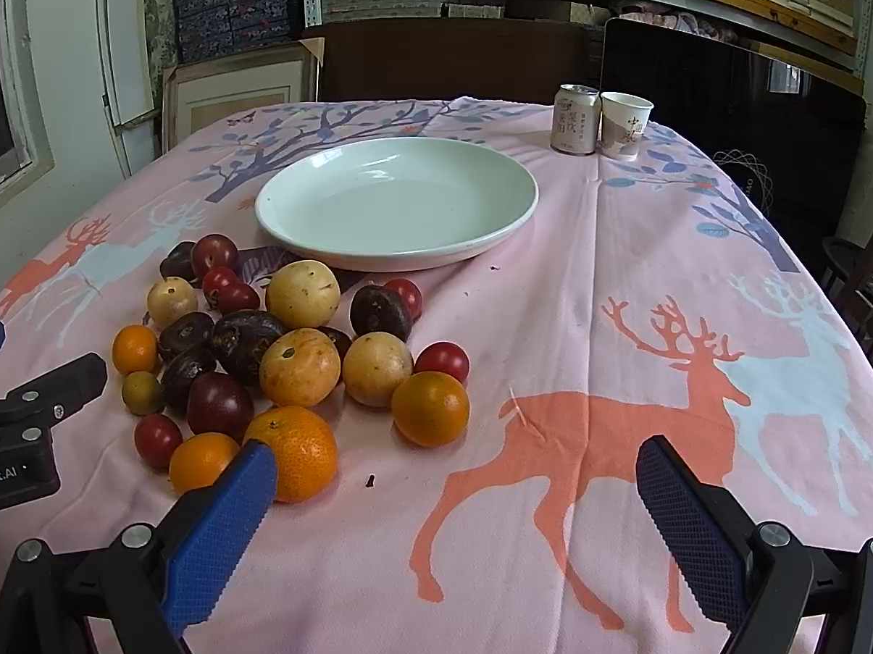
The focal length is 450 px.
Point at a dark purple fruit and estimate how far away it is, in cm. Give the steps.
Position in the image: (377, 308)
Edge pixels: (351, 308), (410, 315)
Size in pixels = sqrt((410 - 351)^2 + (315 - 308)^2) = 59 px
Real size ≈ 3.7 cm
Depth = focal length * real size / size in pixels = 450 * 3.7 / 59 = 28.2 cm
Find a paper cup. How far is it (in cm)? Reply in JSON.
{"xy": [623, 111], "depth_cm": 50.7}
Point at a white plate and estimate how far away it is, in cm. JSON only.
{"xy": [398, 203], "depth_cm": 42.0}
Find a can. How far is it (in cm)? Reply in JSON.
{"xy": [579, 105], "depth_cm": 52.2}
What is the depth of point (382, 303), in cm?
25.7
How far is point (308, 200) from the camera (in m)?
0.418
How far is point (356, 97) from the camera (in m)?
1.269
